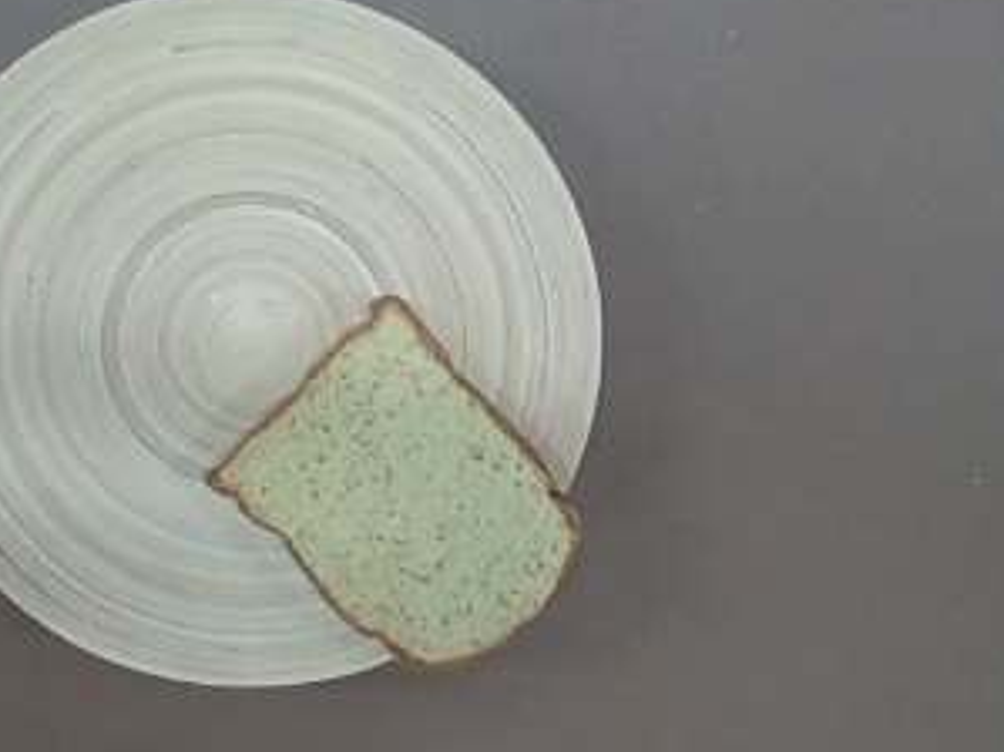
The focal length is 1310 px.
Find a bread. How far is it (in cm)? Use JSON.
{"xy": [394, 481], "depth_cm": 56.0}
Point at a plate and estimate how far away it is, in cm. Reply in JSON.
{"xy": [149, 229], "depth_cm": 55.9}
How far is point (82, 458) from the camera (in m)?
0.578
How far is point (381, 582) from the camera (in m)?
0.564
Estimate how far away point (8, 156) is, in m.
0.529
